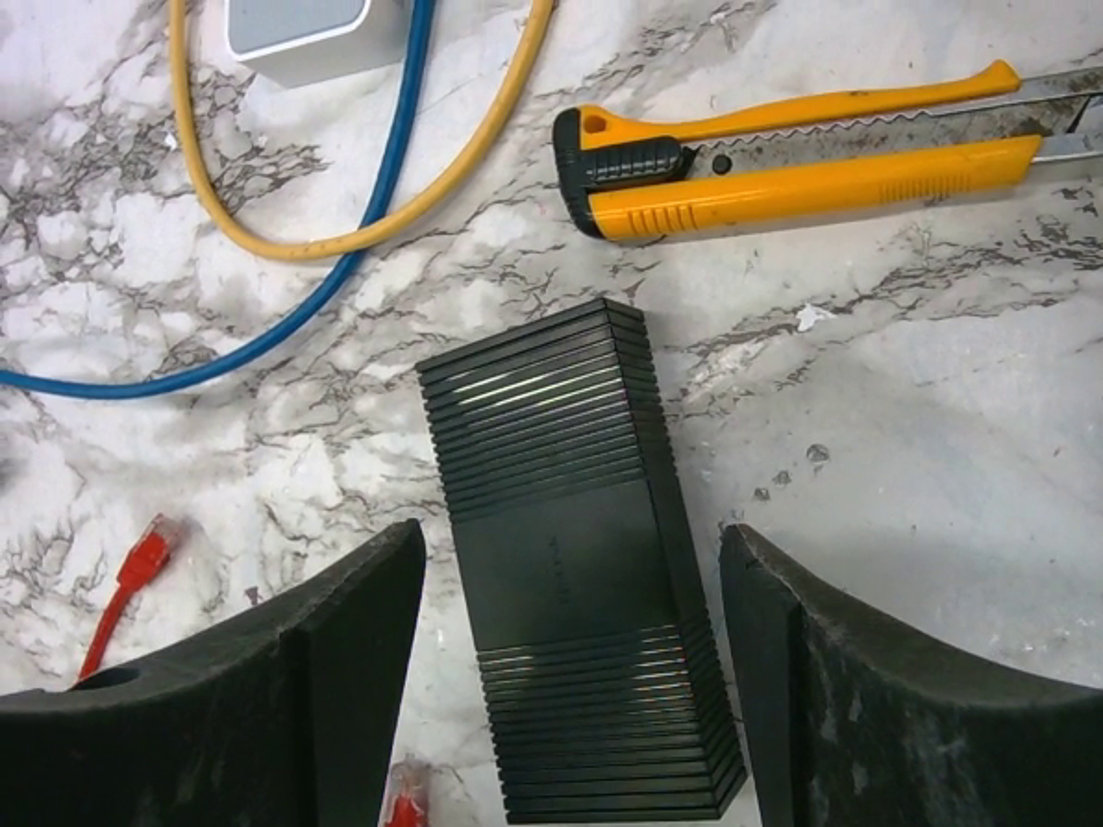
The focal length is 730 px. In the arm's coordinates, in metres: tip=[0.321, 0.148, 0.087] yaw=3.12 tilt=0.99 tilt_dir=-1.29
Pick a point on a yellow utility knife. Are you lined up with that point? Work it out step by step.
Yellow utility knife: pixel (857, 148)
Going straight down, the gripper lands at: (650, 530)
Offset right in the picture ≈ 0.055 m
Offset up in the picture ≈ 0.095 m
Picture right, in the arm's axes = (cos(yaw), sin(yaw)) = (cos(3.12), sin(3.12)) = (-1.000, 0.022)
Picture up, in the arm's axes = (-sin(yaw), cos(yaw)) = (-0.022, -1.000)
Move = offset right × picture right + offset up × picture up = 0.055 × (-1.000, 0.022) + 0.095 × (-0.022, -1.000) = (-0.057, -0.094) m
New position = tip + move = (0.321, 0.148) + (-0.057, -0.094) = (0.264, 0.054) m
Distance to move = √((-0.057)² + (-0.094)²) = 0.110 m
Lined up (within 0.02 m)? 0.110 ≥ 0.02, so no
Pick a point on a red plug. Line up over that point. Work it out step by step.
Red plug: pixel (158, 544)
Going straight down, the gripper lands at: (650, 530)
Offset right in the picture ≈ -0.232 m
Offset up in the picture ≈ -0.010 m
Picture right, in the arm's axes = (cos(yaw), sin(yaw)) = (cos(3.12), sin(3.12)) = (-1.000, 0.022)
Picture up, in the arm's axes = (-sin(yaw), cos(yaw)) = (-0.022, -1.000)
Move = offset right × picture right + offset up × picture up = -0.232 × (-1.000, 0.022) + (-0.010) × (-0.022, -1.000) = (0.232, 0.005) m
New position = tip + move = (0.321, 0.148) + (0.232, 0.005) = (0.553, 0.153) m
Distance to move = √(0.232² + 0.005²) = 0.232 m
Lined up before the move (within 0.02 m)? 0.232 ≥ 0.02, so no
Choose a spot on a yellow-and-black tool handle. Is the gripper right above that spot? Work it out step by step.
Yellow-and-black tool handle: pixel (622, 167)
Going straight down, the gripper lands at: (650, 530)
Offset right in the picture ≈ -0.006 m
Offset up in the picture ≈ 0.100 m
Picture right, in the arm's axes = (cos(yaw), sin(yaw)) = (cos(3.12), sin(3.12)) = (-1.000, 0.022)
Picture up, in the arm's axes = (-sin(yaw), cos(yaw)) = (-0.022, -1.000)
Move = offset right × picture right + offset up × picture up = -0.006 × (-1.000, 0.022) + 0.100 × (-0.022, -1.000) = (0.004, -0.100) m
New position = tip + move = (0.321, 0.148) + (0.004, -0.100) = (0.325, 0.048) m
Distance to move = √(0.004² + (-0.100)²) = 0.100 m
Lined up (within 0.02 m)? 0.100 ≥ 0.02, so no
